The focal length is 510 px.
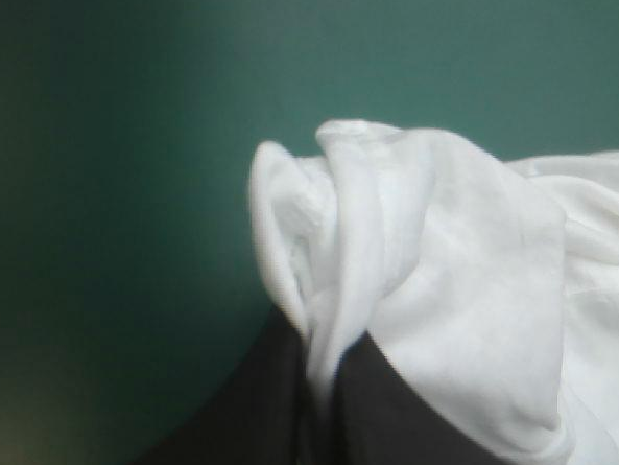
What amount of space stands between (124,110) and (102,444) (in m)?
0.229

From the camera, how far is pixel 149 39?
0.389 m

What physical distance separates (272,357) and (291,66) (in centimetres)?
34.2

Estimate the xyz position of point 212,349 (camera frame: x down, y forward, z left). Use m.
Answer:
(0.081, 0.366, 0.067)

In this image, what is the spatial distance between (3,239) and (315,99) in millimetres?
243

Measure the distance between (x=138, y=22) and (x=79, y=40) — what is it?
0.045m

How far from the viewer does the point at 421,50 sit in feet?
1.346

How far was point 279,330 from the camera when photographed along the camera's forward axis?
10.1 cm

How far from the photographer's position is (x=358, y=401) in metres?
0.078

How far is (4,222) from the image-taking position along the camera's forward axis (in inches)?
14.26

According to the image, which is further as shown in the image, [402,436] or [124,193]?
[124,193]

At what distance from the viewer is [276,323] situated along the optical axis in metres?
0.105

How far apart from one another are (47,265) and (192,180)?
11.4 centimetres

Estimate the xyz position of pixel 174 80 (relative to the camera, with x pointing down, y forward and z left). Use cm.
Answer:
(-11.5, 38.7, 10.2)

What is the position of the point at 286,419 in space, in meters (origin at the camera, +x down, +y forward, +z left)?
(0.026, 0.075, 0.003)

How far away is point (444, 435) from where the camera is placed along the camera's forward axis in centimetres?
7.0

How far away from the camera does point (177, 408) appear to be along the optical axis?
353 millimetres

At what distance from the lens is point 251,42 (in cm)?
39.7

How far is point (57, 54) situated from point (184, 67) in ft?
0.300

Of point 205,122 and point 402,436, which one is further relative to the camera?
point 205,122

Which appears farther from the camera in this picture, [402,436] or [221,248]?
[221,248]
